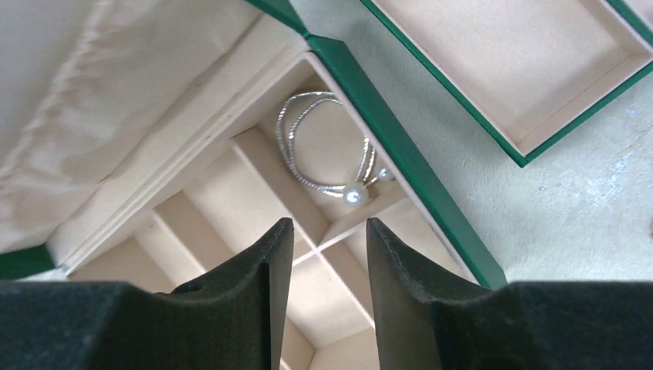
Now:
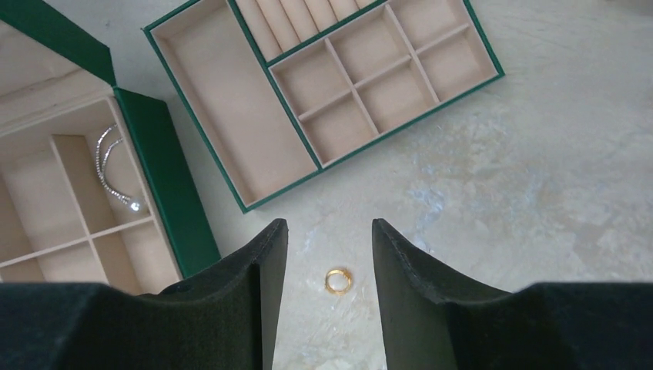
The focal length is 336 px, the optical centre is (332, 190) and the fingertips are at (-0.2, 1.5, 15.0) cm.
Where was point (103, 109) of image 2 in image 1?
[297, 73]
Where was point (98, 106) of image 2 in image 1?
[293, 72]
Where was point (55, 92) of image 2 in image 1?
[228, 77]
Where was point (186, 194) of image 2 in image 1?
[417, 157]
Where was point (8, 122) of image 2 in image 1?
[191, 138]
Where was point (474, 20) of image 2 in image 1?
out of view
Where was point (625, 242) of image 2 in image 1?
out of view
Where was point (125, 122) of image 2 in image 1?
[334, 80]
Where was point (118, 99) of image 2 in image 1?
[317, 52]
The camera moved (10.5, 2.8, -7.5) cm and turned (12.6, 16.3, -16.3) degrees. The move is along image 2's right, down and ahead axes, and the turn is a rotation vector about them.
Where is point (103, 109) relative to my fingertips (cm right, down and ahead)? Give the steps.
Match in image 1: (297, 73)
Lens distortion: small
With the camera's turn undone = (297, 73) rotated by (-12.6, -16.3, 16.3) degrees = (226, 128)
Parallax in x = 226 − 103 = 123 px
Pixels from centre = 226 − 332 = -106 px
Depth = (focal length × move right − pixels from centre × move ahead) / parallax = (336 × 10.5 − (-106) × (-7.5)) / 123 = (3528 − 795) / 123 = 2733 / 123 = 22.2 cm
Right of the camera ≈ -15.3 cm
Down from the camera ≈ -5.5 cm
Offset = (right, down, depth) − fingertips = (-15.3, -5.5, 22.2) − (-0.2, 1.5, 15.0) = (-15.1, -7.0, 7.2) cm
Would the fingertips close on that exact spot? no
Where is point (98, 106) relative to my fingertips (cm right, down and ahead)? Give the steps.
Match in image 1: (293, 72)
Lens distortion: small
With the camera's turn undone = (293, 72) rotated by (-12.6, -16.3, 16.3) degrees = (222, 125)
Parallax in x = 222 − 98 = 124 px
Pixels from centre = 222 − 332 = -110 px
Depth = (focal length × move right − pixels from centre × move ahead) / parallax = (336 × 10.5 − (-110) × (-7.5)) / 124 = (3528 − 825) / 124 = 2703 / 124 = 21.8 cm
Right of the camera ≈ -15.4 cm
Down from the camera ≈ -5.5 cm
Offset = (right, down, depth) − fingertips = (-15.4, -5.5, 21.8) − (-0.2, 1.5, 15.0) = (-15.2, -7.0, 6.8) cm
Would the fingertips close on that exact spot? no
